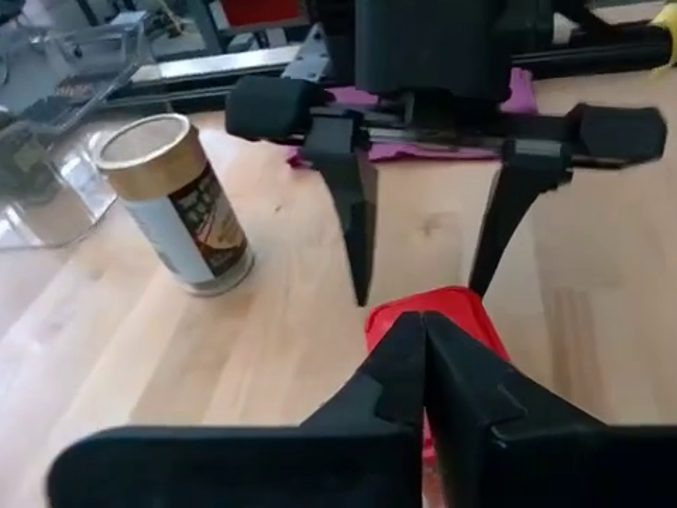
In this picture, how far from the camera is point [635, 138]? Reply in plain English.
16.5 centimetres, roughly.

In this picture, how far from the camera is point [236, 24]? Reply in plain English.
226.4 centimetres, roughly.

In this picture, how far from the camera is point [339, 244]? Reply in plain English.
34.1 centimetres, roughly.

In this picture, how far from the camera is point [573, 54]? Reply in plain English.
44.3 centimetres, roughly.

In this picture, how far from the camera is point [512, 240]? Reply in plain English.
30.4 centimetres, roughly.

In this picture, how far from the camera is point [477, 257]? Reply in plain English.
20.3 centimetres, roughly.

